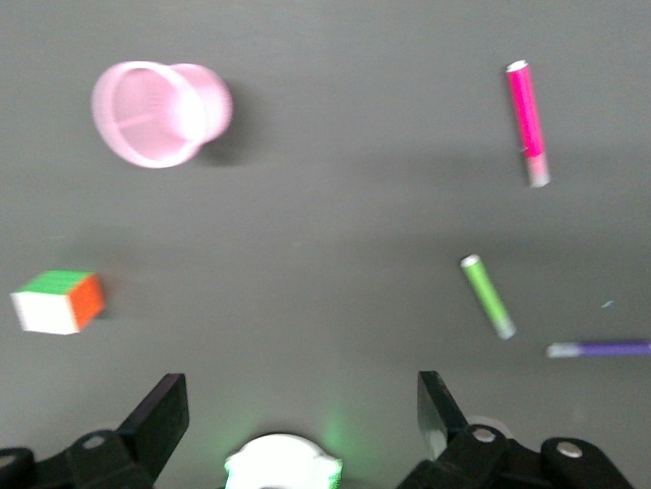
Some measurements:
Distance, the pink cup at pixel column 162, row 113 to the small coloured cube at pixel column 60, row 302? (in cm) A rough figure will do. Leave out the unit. 28
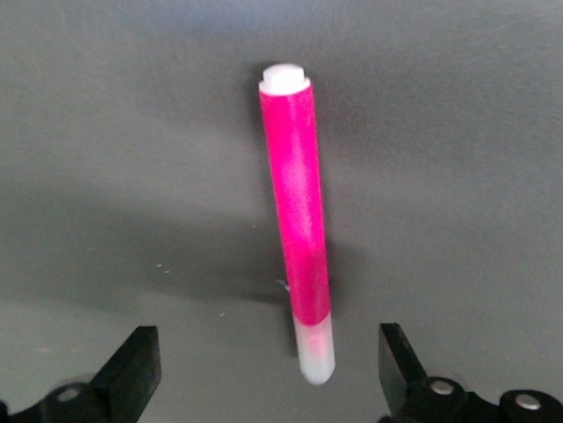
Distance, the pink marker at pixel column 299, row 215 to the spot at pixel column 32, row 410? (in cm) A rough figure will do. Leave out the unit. 9
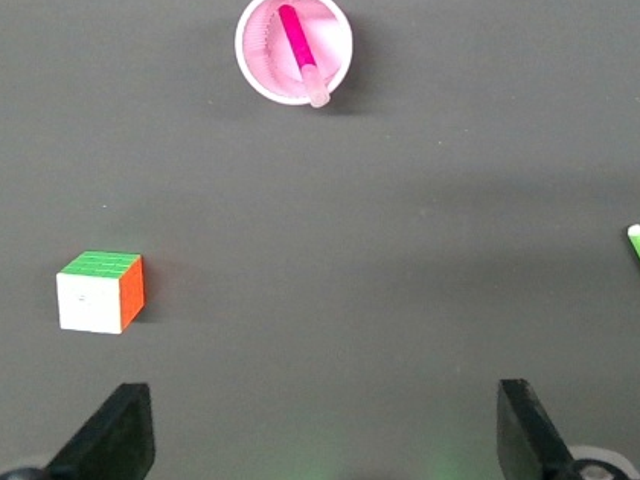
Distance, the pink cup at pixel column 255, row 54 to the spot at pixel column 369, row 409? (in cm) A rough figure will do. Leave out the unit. 41
